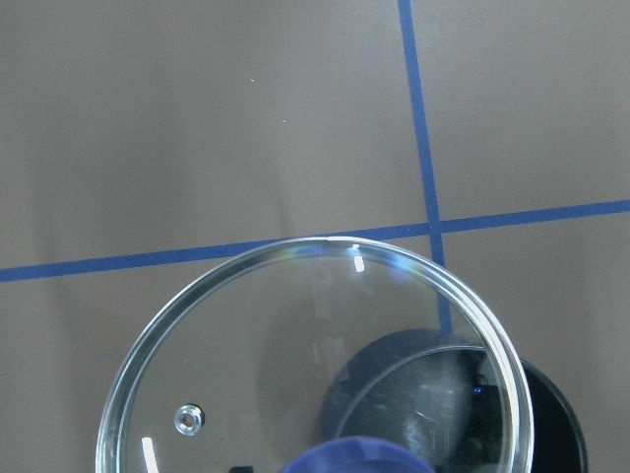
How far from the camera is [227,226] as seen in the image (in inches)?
14.21

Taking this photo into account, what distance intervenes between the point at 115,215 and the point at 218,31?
0.543ft

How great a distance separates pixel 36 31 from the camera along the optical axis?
350 millimetres

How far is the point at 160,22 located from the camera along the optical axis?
0.36 m

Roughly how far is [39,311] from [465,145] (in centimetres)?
36.1

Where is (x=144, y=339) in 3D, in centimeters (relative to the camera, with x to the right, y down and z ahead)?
(-7.9, 4.6, 21.0)

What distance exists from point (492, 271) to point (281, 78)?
23.4 centimetres

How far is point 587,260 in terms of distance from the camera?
0.39 m

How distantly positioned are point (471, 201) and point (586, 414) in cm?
20.5

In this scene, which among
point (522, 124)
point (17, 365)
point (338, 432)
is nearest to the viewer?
point (338, 432)

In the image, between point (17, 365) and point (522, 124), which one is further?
point (522, 124)

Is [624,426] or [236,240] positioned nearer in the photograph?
[236,240]

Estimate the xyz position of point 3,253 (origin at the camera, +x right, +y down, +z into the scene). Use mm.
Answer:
(-237, 12, 347)

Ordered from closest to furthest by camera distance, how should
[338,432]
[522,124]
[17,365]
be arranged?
[338,432]
[17,365]
[522,124]

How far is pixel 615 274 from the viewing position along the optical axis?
387 mm

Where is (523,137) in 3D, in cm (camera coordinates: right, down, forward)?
(17.4, -8.4, 38.1)

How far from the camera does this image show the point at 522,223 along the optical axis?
0.38 meters

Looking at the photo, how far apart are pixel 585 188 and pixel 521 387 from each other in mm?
241

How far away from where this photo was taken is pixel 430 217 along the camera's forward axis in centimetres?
37.5

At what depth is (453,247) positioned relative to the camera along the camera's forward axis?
0.38 meters

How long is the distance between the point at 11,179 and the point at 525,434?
38.3cm

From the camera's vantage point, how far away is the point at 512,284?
380mm

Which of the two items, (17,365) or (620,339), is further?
(620,339)
